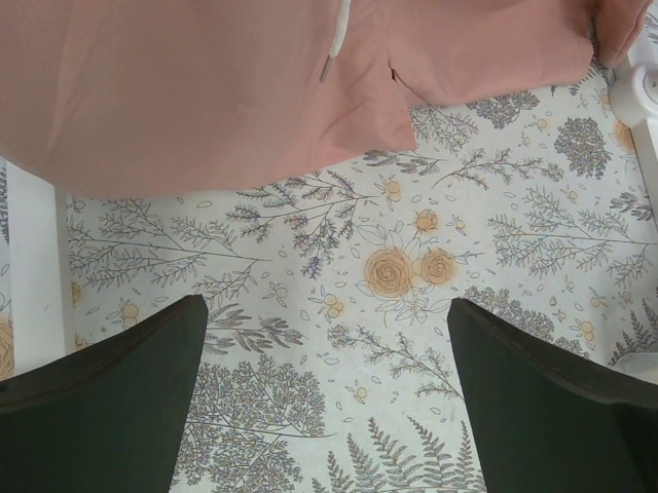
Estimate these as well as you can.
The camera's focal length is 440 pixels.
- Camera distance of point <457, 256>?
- 36.1 centimetres
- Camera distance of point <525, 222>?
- 37.9 centimetres
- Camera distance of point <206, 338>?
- 31.4 centimetres
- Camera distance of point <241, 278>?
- 32.7 centimetres
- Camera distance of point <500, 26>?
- 38.2 centimetres
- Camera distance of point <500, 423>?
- 10.5 centimetres
